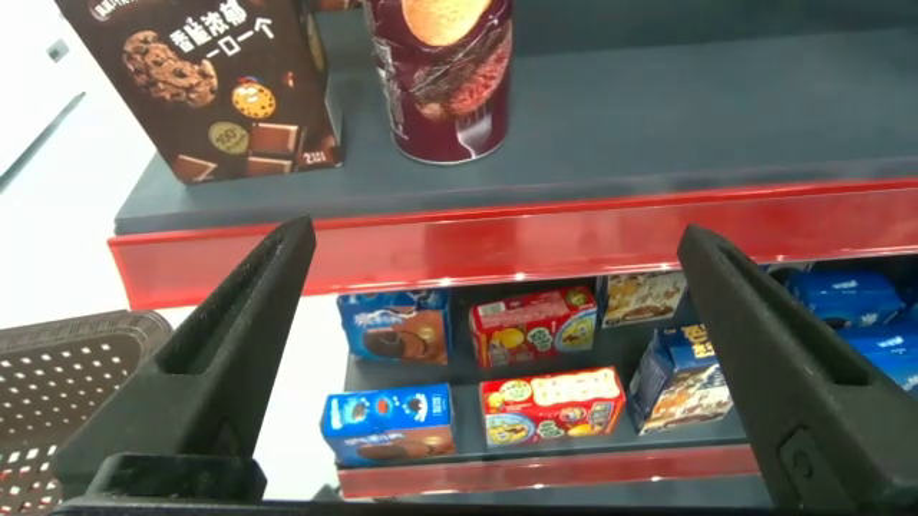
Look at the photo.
* **the dark blue cracker box at pixel (387, 424) length (millimeters):** 136
* **true distance the red shelf lip at pixel (811, 221) to the dark blue cracker box at pixel (387, 424) (millimeters):** 408
